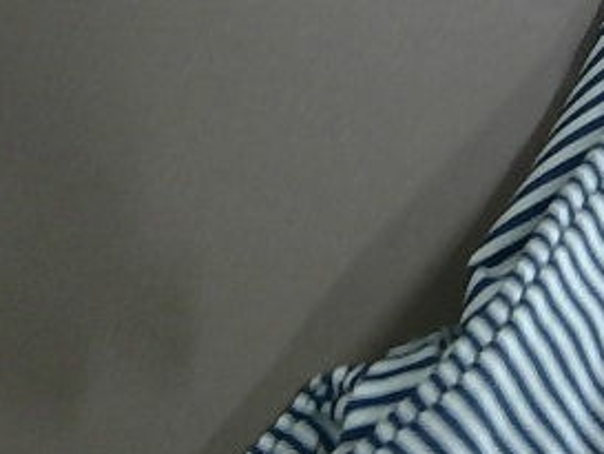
- camera to the point at (538, 351) distance pls
Spell it out.
- Ten inches.
- From this vantage point, how far off is the point at (341, 444)? Spell it out.
- Ten inches.
- Depth estimate for the point at (308, 297), please. Spell it out.
- Ten inches.
- depth from camera for the point at (308, 395)
Spell it out.
- Ten inches.
- How far off is the point at (215, 45) from whoever took this picture? Spell it out.
- Ten inches.
- Please tell me the depth of the point at (288, 202) as seen from the camera. Spell it out.
- Ten inches.
- At what distance from the camera does the point at (102, 311) appear? Spell it out.
- Nine inches.
